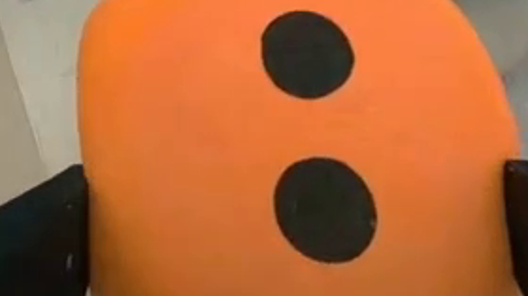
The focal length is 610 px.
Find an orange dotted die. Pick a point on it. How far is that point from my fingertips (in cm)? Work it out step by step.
Where the fingertips would meet: at (297, 184), depth: about 10.9 cm
Orange dotted die: at (298, 132), depth: about 9.7 cm
Ahead = object depth - fingertip depth = 9.7 - 10.9 = -1.2 cm
Right of the fingertips: about -0.1 cm
Down from the fingertips: about -1.0 cm
Straight-line distance = sqrt(ahead^2 + right^2 + down^2) = sqrt((-1.2)^2 + (-0.1)^2 + (-1.0)^2) = 1.6 cm
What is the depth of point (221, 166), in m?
0.094
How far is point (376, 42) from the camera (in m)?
0.104
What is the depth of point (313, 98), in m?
0.099
